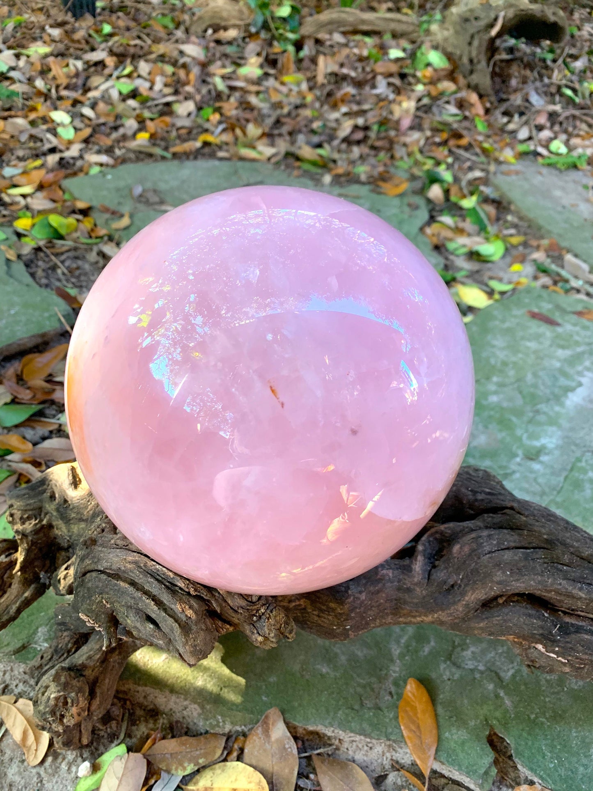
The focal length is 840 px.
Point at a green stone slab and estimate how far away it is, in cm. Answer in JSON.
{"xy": [222, 179], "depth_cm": 90.6}
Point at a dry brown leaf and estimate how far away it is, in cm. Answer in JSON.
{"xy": [419, 725], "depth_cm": 48.5}
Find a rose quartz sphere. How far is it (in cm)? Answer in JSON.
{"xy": [269, 389], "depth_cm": 35.5}
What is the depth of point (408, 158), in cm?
97.1
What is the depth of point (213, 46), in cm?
105.5
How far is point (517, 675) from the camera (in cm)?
50.2
